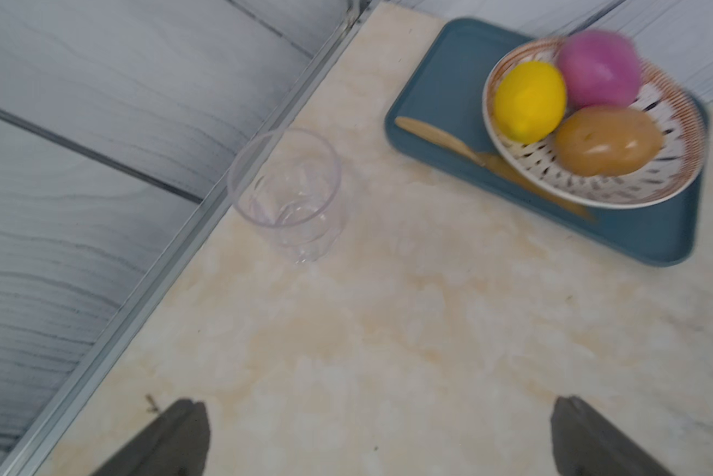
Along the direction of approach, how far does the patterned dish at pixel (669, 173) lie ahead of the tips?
About 247 millimetres, forward only.
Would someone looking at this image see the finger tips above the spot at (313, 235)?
No.
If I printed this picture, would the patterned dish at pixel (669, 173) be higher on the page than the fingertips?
Yes.
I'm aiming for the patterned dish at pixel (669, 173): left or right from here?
Right.
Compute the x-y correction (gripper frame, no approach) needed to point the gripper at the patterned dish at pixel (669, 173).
Move 277 millimetres to the right and 42 millimetres down.
